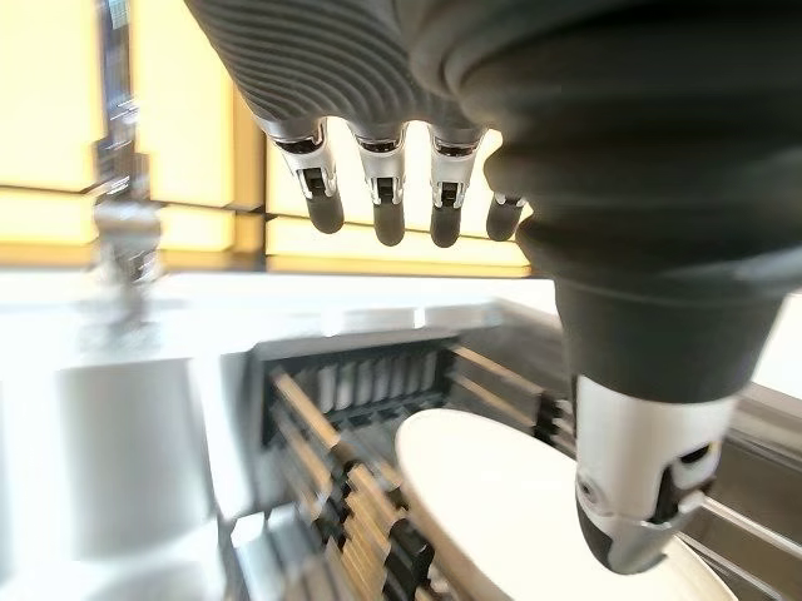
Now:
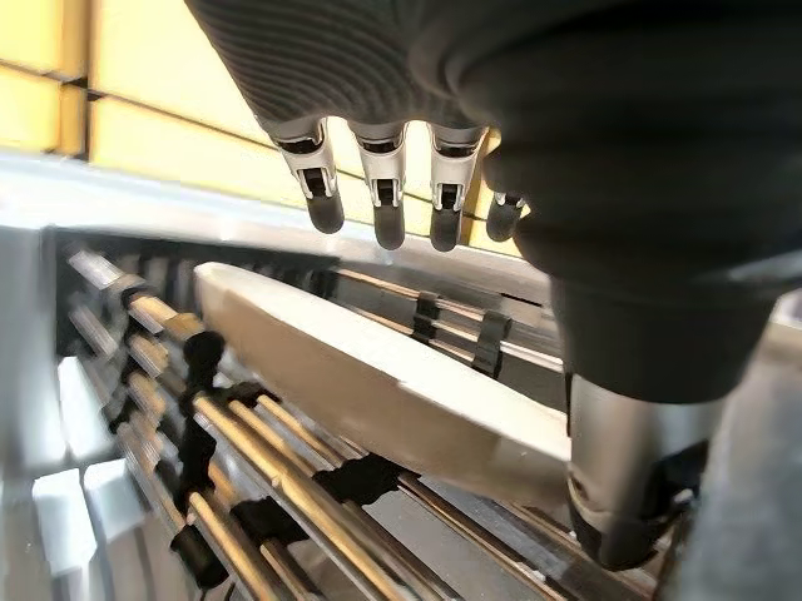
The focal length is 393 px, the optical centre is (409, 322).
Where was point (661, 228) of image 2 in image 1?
on the gripper
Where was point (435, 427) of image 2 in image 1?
out of view
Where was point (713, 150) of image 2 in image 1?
on the gripper
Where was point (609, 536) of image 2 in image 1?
on the gripper
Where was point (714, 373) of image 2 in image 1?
on the gripper
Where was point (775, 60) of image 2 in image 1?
on the gripper
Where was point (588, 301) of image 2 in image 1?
on the gripper
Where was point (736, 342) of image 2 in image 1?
on the gripper
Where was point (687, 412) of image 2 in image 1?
on the gripper
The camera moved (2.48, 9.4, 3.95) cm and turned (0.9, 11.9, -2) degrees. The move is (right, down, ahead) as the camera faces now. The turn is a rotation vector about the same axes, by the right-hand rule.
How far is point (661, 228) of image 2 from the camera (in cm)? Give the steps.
Same point in image 1: it moves with the camera, so can't triangulate
Depth by eye ≈ 5.4 cm
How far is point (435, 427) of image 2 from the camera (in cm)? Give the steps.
Same point in image 1: out of view, so can't triangulate
Depth by eye ≈ 12.3 cm
